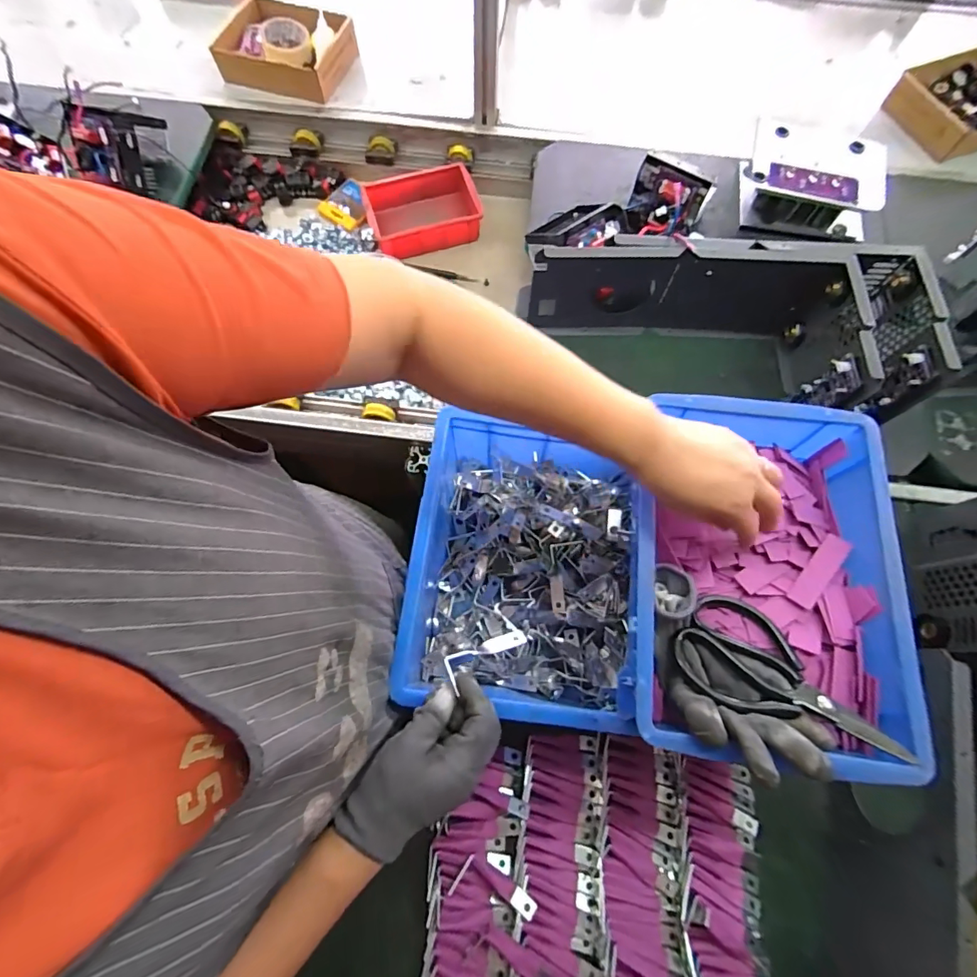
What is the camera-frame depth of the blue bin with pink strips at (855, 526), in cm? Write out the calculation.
Opposite edges: (836, 409), (836, 779)
Physical size across the line of sight ≈ 30.9 cm
Size in pixels = 779 − 409 = 370 px
Focal length ≈ 470 px
Depth = focal length × physical size / size in pixels = 470 × 30.9 / 370 = 39.3 cm
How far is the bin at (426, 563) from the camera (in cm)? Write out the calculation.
Opposite edges: (515, 426), (515, 721)
Physical size across the line of sight ≈ 33.1 cm
Size in pixels = 721 − 426 = 295 px
Depth = focal length × physical size / size in pixels = 470 × 33.1 / 295 = 52.7 cm
